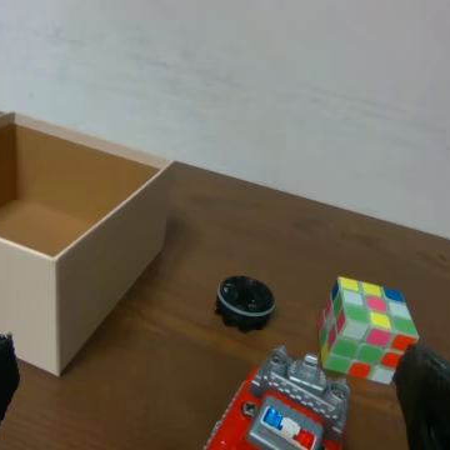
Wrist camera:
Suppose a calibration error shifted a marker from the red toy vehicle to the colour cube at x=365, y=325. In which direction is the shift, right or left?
Right.
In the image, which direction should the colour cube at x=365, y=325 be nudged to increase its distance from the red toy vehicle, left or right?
Right.
